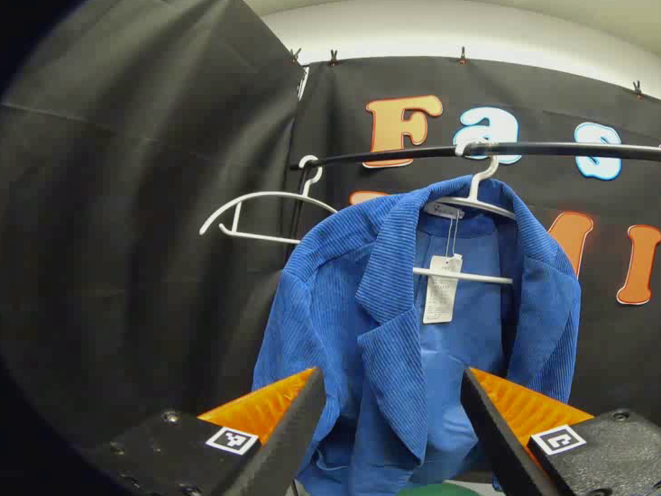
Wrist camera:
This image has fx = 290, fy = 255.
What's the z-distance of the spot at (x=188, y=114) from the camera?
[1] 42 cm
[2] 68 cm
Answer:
2
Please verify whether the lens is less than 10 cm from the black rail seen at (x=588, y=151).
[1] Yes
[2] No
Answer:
2
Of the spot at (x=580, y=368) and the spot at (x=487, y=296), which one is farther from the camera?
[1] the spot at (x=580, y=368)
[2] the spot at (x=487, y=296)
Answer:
1
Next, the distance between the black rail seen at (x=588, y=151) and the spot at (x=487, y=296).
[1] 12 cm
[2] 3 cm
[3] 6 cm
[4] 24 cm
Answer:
4
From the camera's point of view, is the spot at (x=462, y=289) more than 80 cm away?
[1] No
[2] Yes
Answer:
1
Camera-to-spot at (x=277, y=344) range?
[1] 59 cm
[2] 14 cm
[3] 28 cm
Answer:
3
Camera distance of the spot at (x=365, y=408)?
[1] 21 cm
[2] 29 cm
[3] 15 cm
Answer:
2
